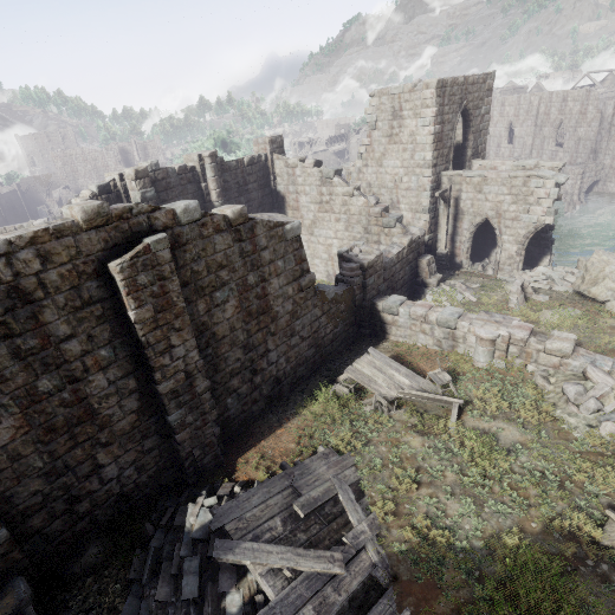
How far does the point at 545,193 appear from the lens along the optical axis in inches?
754

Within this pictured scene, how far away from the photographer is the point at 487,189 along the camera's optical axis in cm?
2110

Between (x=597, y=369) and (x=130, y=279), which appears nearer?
(x=130, y=279)

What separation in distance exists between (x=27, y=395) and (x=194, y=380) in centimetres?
361

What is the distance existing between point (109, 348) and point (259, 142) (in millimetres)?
17992

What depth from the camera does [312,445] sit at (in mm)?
11068

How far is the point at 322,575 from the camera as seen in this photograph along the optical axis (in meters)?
6.92

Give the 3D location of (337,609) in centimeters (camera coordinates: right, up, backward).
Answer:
(53, -542, -653)

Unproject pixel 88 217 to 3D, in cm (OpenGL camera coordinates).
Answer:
(-423, 172, -712)

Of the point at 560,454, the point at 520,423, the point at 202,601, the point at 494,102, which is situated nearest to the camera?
the point at 202,601

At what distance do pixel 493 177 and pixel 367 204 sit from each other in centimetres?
677

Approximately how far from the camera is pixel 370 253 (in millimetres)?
16072

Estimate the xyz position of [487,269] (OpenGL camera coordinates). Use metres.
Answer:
(11.10, 2.30, -24.39)

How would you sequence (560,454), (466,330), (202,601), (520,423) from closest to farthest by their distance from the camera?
1. (202,601)
2. (560,454)
3. (520,423)
4. (466,330)

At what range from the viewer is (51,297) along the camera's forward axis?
6.94 meters

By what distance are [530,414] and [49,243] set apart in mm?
12453

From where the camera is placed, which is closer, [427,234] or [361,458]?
[361,458]

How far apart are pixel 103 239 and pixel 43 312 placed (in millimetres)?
1821

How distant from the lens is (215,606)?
6.87 metres

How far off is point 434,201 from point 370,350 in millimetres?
13233

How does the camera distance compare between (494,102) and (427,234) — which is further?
(494,102)

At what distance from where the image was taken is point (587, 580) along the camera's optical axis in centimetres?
705

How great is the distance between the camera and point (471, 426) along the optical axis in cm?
1097
